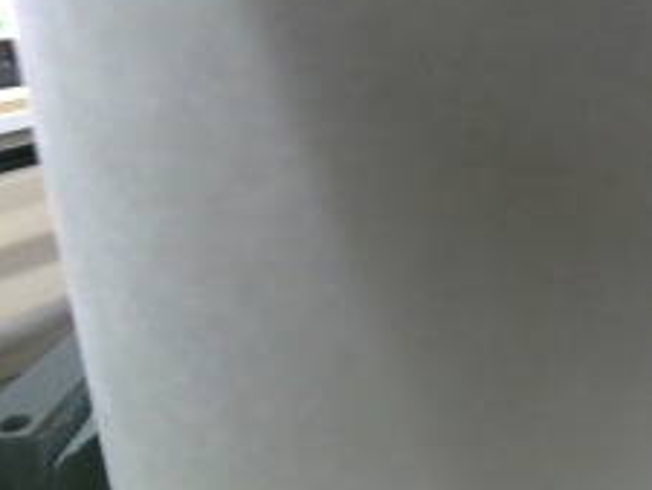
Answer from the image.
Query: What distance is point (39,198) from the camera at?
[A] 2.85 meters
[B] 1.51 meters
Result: B
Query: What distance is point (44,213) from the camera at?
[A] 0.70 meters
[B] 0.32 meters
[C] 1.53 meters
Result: C
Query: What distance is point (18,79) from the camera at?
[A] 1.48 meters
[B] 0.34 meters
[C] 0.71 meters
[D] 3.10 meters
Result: A
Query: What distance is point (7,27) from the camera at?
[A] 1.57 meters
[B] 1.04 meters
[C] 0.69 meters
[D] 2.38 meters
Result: A
